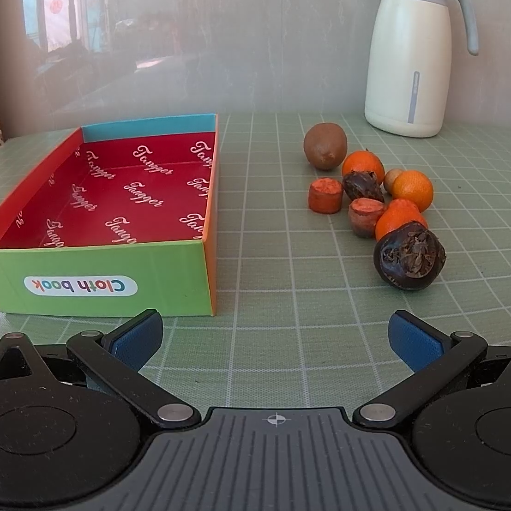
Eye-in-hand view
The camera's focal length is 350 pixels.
**how wide the kiwi @ (324, 145) is?**
about 1.8 inches

**What is the depth value of the white jug?**
about 16.2 inches

**hey which is further back, the box or the dark wrinkled fruit @ (409, 257)**
the box

